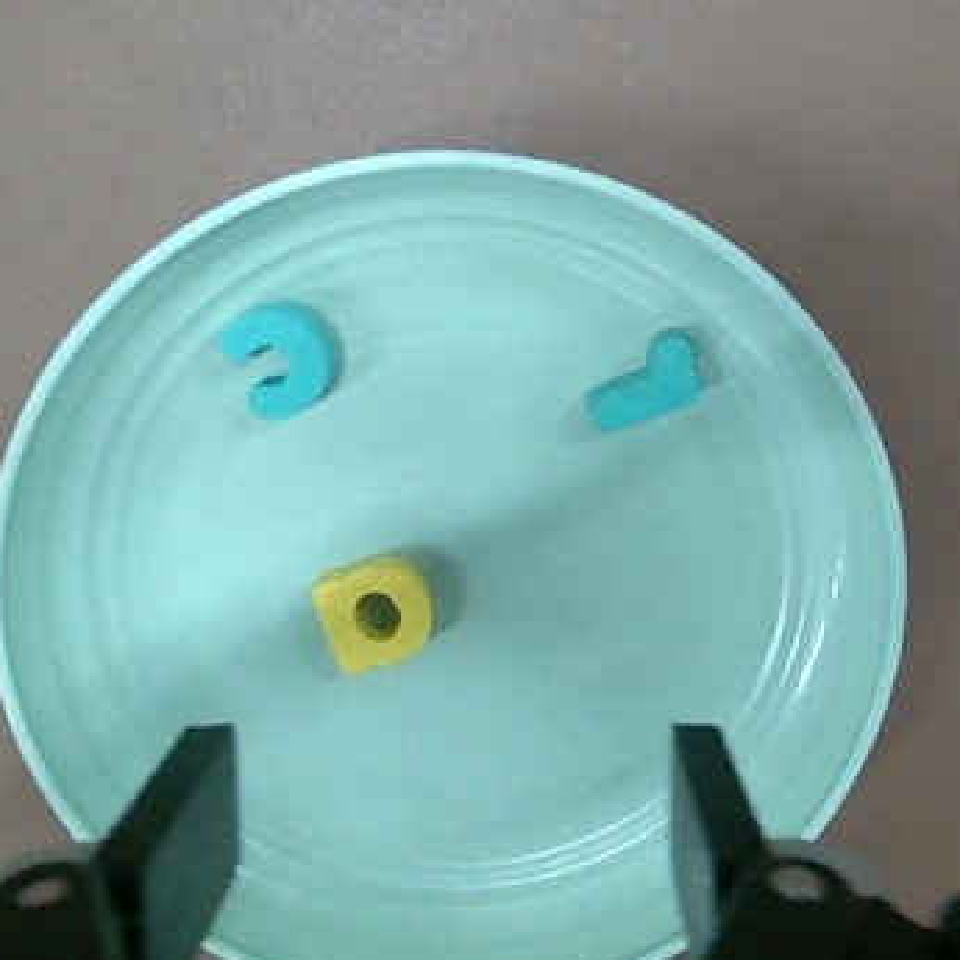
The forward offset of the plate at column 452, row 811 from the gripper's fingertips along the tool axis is 0.091 m.
